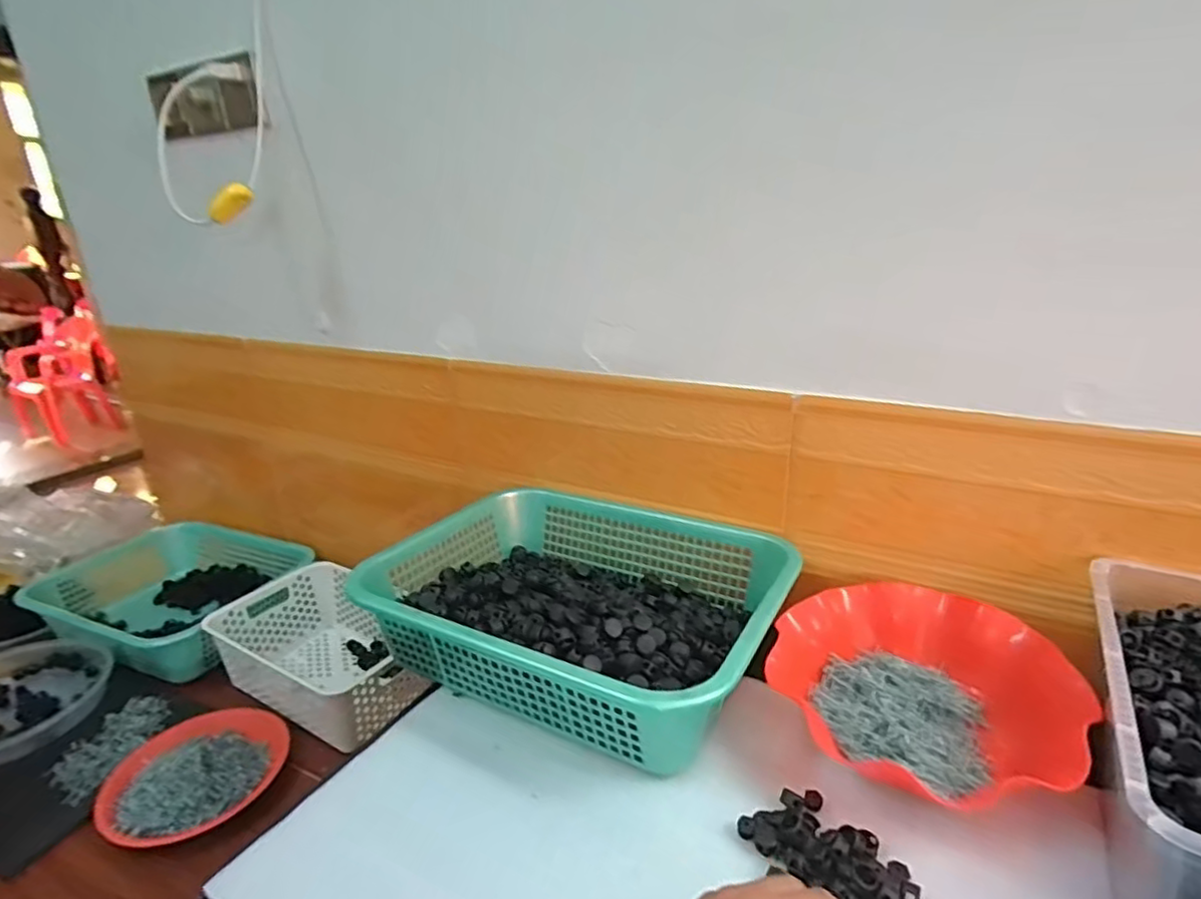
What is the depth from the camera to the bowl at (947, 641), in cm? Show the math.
Edges: (766, 657), (1090, 755)
Actual size parallel to the image plane: about 28.1 cm
Size in pixels = sqrt((1090 - 766)^2 + (755 - 657)^2) = 338 px
Focal length: about 640 px
Distance = focal length * actual size / size in pixels = 640 * 28.1 / 338 = 53.2 cm
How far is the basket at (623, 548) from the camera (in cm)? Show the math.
Edges: (357, 564), (719, 714)
Actual size parallel to the image plane: about 39.9 cm
Size in pixels = sqrt((719 - 357)^2 + (714 - 564)^2) = 392 px
Distance = focal length * actual size / size in pixels = 640 * 39.9 / 392 = 65.1 cm
